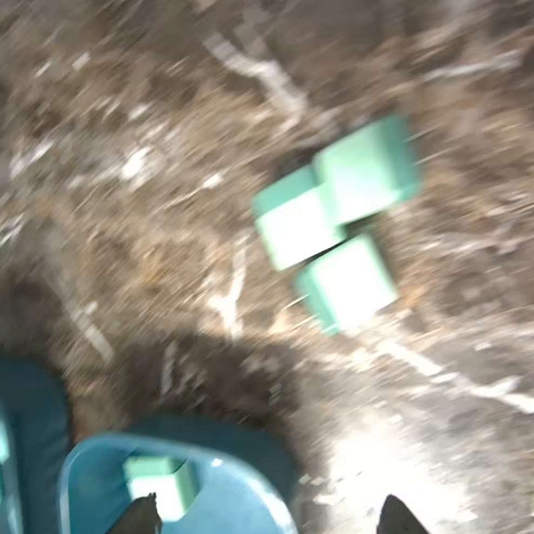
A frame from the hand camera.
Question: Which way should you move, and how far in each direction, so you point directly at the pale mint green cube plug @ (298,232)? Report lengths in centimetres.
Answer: Right by 2 centimetres, up by 3 centimetres

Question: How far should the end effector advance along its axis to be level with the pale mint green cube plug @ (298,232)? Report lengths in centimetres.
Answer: 15 centimetres

